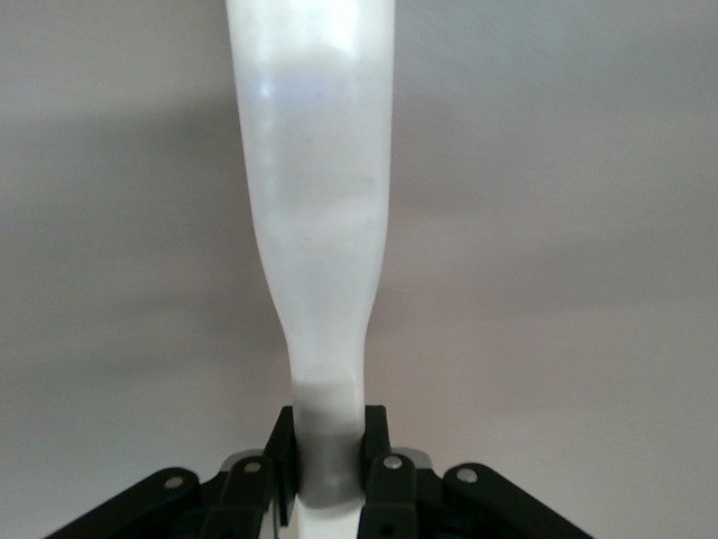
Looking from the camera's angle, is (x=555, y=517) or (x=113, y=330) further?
(x=113, y=330)

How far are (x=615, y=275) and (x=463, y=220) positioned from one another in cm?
9.2

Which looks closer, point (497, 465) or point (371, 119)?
point (371, 119)

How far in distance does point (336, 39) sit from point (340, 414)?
0.374 feet

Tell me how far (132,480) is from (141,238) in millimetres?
173

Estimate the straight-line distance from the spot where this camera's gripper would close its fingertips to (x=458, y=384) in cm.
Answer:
12.3

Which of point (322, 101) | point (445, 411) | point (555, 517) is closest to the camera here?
point (555, 517)

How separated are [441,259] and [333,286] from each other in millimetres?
110

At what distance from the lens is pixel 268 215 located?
0.13 meters

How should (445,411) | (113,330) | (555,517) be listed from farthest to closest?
(445,411)
(113,330)
(555,517)

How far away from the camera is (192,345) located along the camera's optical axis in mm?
246

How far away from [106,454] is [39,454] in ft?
0.14

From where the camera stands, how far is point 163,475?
109 mm

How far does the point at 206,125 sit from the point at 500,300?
0.579ft

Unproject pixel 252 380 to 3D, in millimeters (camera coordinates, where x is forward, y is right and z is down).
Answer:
(256, -64, 64)

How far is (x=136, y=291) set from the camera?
0.759ft

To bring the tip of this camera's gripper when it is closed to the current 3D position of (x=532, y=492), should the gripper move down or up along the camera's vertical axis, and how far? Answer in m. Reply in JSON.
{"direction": "down", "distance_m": 0.096}

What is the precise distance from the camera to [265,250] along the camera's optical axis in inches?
5.42

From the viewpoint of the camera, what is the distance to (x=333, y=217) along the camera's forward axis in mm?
131

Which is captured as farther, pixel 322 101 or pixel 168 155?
pixel 168 155

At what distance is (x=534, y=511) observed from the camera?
95 mm

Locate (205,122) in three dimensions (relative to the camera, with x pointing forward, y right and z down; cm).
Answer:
(20.1, -7.2, -6.9)

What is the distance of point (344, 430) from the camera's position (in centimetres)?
14.2

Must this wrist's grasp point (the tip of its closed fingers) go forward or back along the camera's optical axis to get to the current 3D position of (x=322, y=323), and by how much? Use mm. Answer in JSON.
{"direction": "back", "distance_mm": 26}

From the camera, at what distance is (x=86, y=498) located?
0.29 meters

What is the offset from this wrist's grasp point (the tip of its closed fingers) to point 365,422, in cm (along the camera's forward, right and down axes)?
(-1.8, 1.2, -0.9)

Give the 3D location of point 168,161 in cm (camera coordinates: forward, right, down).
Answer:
(20.7, -9.2, -5.3)
